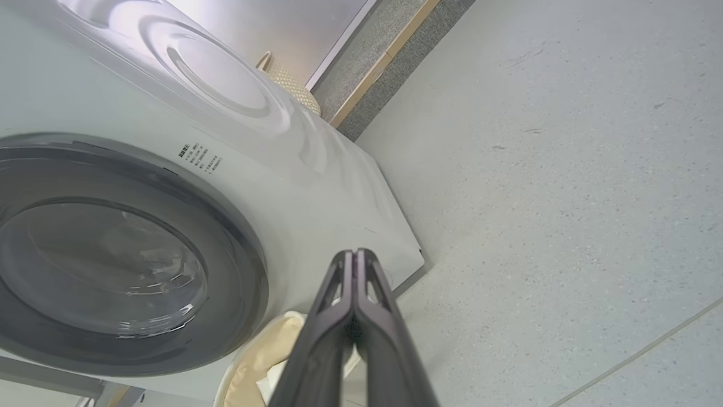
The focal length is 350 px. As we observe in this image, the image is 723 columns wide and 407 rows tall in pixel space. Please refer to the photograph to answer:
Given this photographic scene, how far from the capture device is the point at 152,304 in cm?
63.8

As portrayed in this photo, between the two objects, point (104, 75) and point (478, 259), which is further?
point (478, 259)

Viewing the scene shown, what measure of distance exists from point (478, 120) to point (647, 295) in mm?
500

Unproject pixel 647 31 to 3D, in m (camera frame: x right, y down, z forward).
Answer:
(0.492, -0.297, 0.583)

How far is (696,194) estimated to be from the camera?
0.420 m

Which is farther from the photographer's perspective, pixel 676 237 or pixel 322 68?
pixel 322 68

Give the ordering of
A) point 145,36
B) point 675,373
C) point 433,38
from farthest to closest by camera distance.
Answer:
1. point 433,38
2. point 145,36
3. point 675,373

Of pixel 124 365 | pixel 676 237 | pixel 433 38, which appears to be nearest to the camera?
pixel 676 237

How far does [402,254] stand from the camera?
0.637 metres

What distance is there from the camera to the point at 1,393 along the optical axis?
169.5 centimetres

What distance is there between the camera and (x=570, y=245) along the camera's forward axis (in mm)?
508

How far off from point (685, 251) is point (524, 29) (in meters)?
0.641

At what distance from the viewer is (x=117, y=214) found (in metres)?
0.472

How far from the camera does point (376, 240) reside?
602 mm

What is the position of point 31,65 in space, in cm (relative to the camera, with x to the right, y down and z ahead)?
(-34.7, -14.6, 34.3)

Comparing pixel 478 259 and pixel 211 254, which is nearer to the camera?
pixel 211 254

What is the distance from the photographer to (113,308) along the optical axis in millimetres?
614

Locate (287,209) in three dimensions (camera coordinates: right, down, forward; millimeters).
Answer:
(-114, 10, 521)

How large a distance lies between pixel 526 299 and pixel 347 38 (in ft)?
3.758

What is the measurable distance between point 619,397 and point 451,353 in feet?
0.782

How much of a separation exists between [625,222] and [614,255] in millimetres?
51

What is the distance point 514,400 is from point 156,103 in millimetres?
595

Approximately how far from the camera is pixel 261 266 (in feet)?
1.705
